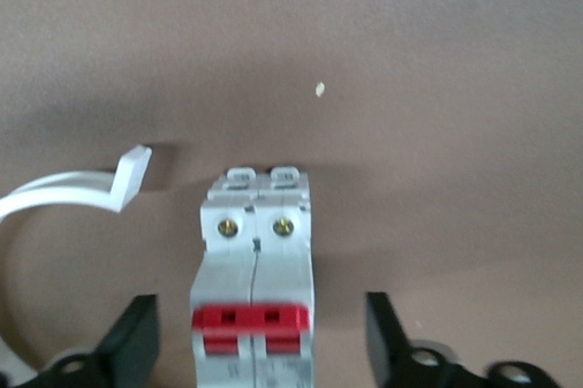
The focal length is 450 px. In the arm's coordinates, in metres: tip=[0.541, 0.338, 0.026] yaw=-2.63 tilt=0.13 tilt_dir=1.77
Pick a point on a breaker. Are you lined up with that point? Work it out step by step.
Breaker: at (257, 313)
Where the gripper would land: (261, 309)
Gap right in the image: about 0.003 m
Gap up in the image: about 0.021 m
Image right, in the arm's axes = (cos(yaw), sin(yaw)) = (cos(-2.63), sin(-2.63)) = (-0.872, -0.490)
Image up, in the arm's axes = (-sin(yaw), cos(yaw)) = (0.490, -0.872)
Move = gap right * image right + gap up * image up = 0.003 * (-0.872, -0.490) + 0.021 * (0.490, -0.872) = (0.008, -0.020) m
Target = tip + move = (0.541, 0.338) + (0.008, -0.020) = (0.549, 0.318) m
Length of the move = sqrt(0.008^2 + (-0.020)^2) = 0.022 m
Lined up (within 0.02 m)? 0.022 >= 0.02, so no
